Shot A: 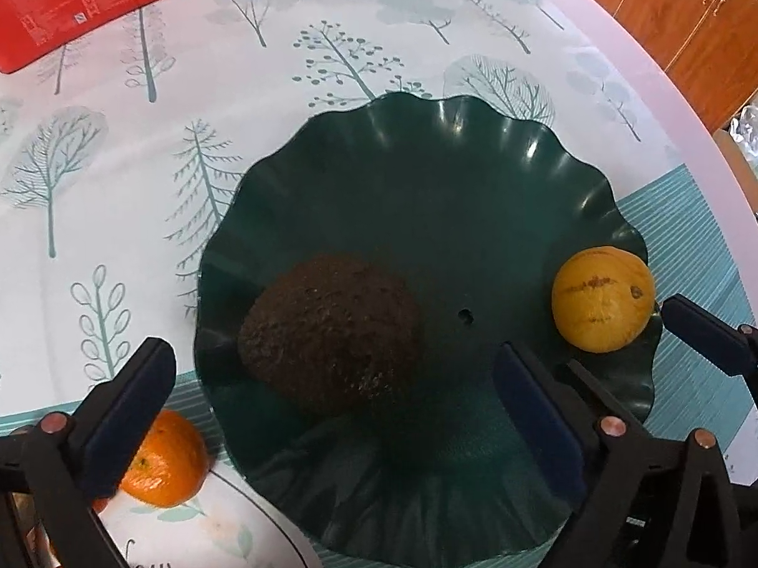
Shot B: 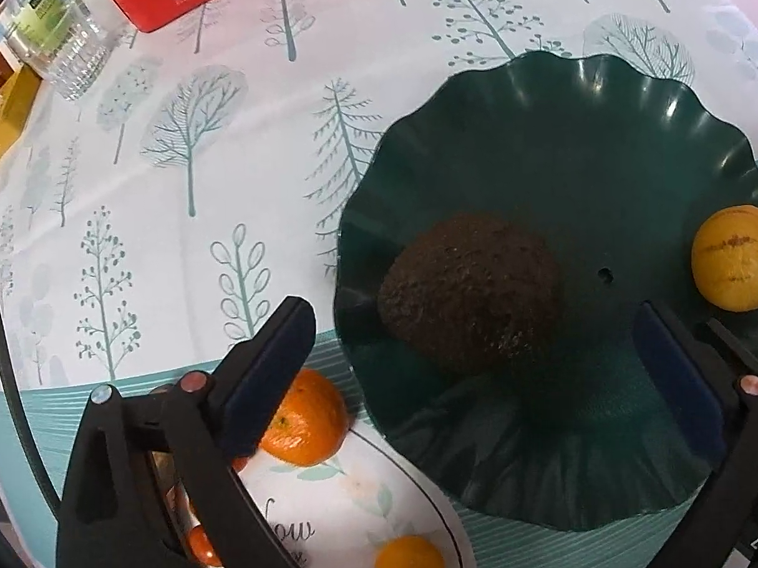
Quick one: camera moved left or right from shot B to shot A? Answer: right
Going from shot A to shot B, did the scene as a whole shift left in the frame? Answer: no
